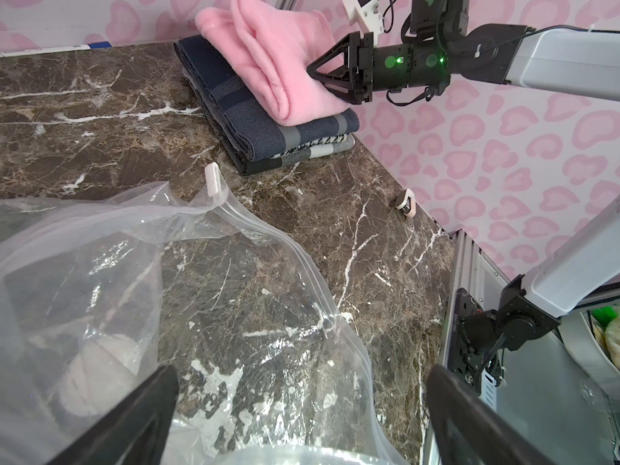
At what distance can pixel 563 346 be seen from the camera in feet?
2.326

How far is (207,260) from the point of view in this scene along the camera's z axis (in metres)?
0.308

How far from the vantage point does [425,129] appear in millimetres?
645

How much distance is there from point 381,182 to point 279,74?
0.344 metres

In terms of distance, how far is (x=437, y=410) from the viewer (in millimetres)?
88

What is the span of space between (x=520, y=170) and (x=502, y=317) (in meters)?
0.327

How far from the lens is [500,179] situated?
2.025 ft

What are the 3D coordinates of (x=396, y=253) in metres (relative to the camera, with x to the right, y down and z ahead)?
(0.167, 0.038, 0.515)

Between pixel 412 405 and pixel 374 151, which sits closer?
pixel 412 405

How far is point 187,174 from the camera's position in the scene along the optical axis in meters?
0.346

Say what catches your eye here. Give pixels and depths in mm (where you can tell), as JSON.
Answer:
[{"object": "pale round disc", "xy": [94, 374]}, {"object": "vacuum bag", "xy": [239, 282], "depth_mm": 318}, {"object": "small clip", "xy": [406, 203], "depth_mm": 589}]

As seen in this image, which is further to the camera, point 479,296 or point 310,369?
point 479,296

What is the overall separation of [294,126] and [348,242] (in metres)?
0.200

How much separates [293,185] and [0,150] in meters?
0.342

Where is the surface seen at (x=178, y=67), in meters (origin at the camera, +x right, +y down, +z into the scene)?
(-0.220, -0.257, 0.425)

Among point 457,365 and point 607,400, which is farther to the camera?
point 607,400

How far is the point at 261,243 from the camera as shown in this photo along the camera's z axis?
0.361 meters

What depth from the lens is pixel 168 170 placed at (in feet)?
1.093
